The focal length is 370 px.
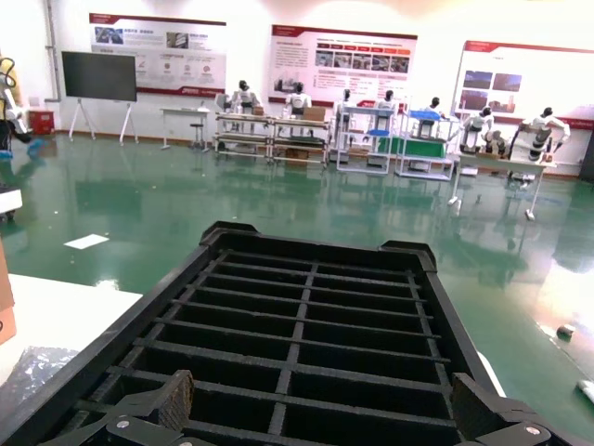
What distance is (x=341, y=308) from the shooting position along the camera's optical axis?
1.416 ft

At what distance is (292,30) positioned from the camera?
20.166 feet

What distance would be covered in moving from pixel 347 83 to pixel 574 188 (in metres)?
4.271

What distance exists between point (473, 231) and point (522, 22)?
13.633ft

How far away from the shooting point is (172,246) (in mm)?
2757

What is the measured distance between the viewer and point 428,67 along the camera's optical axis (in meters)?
6.006

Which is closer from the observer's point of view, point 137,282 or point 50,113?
point 137,282

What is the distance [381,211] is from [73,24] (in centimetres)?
636.3

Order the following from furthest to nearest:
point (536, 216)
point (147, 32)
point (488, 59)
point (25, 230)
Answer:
1. point (147, 32)
2. point (488, 59)
3. point (536, 216)
4. point (25, 230)

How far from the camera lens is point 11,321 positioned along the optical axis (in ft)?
1.728

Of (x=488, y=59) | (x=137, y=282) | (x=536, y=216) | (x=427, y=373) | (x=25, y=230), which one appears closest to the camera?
(x=427, y=373)

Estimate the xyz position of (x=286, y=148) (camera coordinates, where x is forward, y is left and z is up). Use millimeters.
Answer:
(6297, 218, 1333)

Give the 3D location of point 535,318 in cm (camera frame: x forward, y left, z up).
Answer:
(227.6, -149.9, -58.7)

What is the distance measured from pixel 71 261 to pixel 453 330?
2616 millimetres

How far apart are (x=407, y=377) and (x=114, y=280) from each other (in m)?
2.227

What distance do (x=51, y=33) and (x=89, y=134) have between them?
5.879ft

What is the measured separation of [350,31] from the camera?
6.034 metres

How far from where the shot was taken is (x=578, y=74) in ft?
18.939

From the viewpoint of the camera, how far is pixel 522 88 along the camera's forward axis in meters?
5.880

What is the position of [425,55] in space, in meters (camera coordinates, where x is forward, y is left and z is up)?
(5.967, -2.092, 2.810)

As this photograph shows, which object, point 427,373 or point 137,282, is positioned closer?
point 427,373

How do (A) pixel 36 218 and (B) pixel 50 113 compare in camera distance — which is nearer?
(A) pixel 36 218

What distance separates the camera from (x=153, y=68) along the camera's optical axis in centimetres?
651.7
